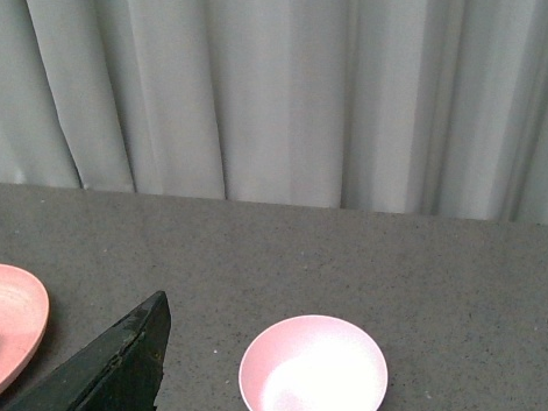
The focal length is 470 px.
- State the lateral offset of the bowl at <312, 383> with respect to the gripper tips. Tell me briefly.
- Around 9 mm to the left.
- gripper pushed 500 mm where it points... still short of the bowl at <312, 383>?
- no
